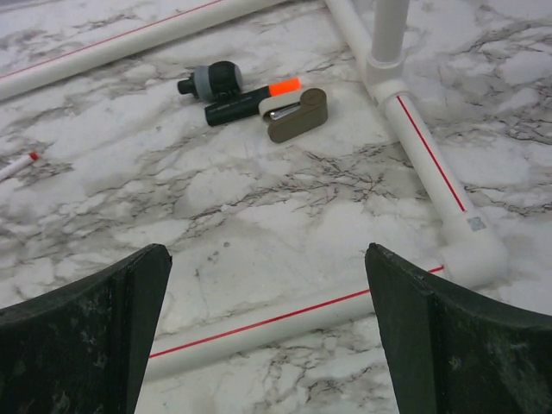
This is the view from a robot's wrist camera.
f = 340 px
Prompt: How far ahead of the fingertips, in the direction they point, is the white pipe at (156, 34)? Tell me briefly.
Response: Around 14.0 inches to go.

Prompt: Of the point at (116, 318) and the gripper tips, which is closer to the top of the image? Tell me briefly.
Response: The gripper tips are closer to the top edge than the point at (116, 318).

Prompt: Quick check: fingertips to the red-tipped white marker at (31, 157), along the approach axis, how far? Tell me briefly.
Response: Roughly 8.4 inches ahead of the tips.

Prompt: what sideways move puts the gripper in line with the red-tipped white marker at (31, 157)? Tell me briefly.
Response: From here, 10.9 inches to the left.

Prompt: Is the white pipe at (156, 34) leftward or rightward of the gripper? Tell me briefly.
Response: Should be left.

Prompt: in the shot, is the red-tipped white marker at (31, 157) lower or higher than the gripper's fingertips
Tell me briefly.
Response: The red-tipped white marker at (31, 157) is higher in the shot.

